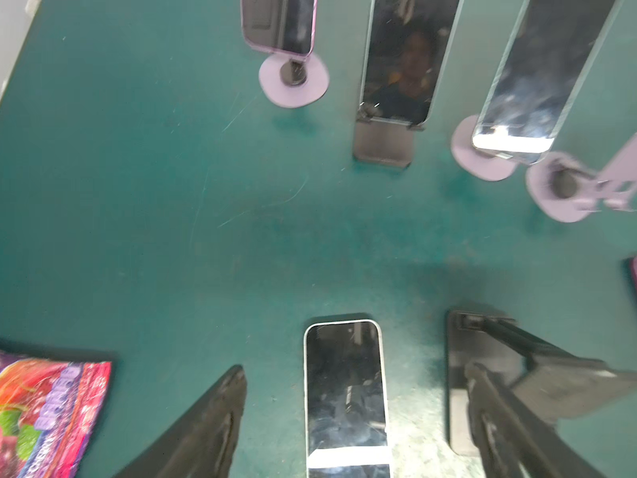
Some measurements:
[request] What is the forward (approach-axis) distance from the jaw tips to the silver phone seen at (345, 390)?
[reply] Projected onto the approach axis, the distance from the fingertips to the silver phone seen at (345, 390) comes to 9.6 cm.
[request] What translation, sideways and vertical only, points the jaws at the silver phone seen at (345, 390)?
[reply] To aim the arm at the silver phone seen at (345, 390), jog it 0.7 cm to the left and 14.4 cm down.
